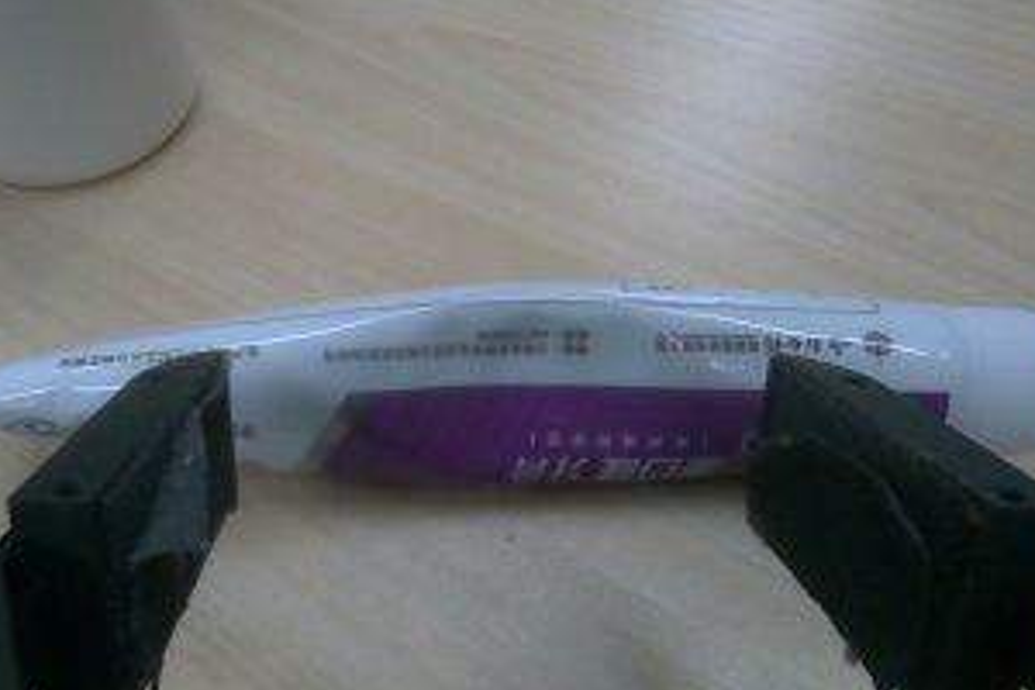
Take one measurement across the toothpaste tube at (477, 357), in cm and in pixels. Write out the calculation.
Physical span ≈ 3.4 cm
Edge pixels: (477, 288), (477, 481)
Apparent span = 481 − 288 = 193 px
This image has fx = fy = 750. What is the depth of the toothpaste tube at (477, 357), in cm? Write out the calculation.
Depth = focal length × physical span ÷ apparent span = 750 × 3.4 ÷ 193 = 13.2 cm
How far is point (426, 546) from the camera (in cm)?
13.9
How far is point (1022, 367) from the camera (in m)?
0.126
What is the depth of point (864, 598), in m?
0.076
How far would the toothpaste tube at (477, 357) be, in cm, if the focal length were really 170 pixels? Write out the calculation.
Depth = focal length × physical span ÷ apparent span = 170 × 3.4 ÷ 193 = 3.0 cm
